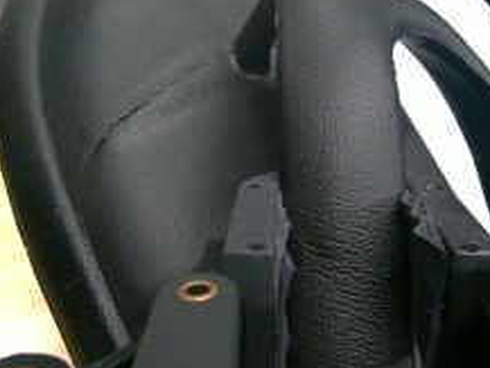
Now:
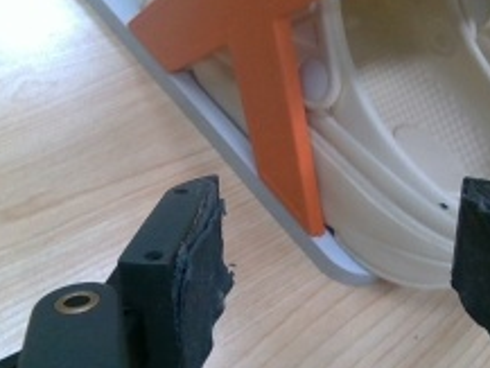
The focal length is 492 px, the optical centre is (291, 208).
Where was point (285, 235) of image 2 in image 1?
out of view
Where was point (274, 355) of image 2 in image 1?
out of view
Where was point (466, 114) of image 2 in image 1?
out of view
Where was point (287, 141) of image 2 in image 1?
out of view
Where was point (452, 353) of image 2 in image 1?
out of view
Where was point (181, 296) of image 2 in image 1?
on the gripper
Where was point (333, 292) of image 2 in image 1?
out of view
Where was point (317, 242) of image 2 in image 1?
out of view
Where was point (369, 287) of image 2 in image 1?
out of view
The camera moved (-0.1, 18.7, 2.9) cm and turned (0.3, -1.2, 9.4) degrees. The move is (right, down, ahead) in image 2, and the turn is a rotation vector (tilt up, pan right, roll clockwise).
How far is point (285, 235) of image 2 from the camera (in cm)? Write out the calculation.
Match in image 1: out of view, so can't triangulate
Depth by eye ≈ 22.3 cm
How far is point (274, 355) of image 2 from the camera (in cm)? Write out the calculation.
Match in image 1: out of view, so can't triangulate
Depth by eye ≈ 19.3 cm
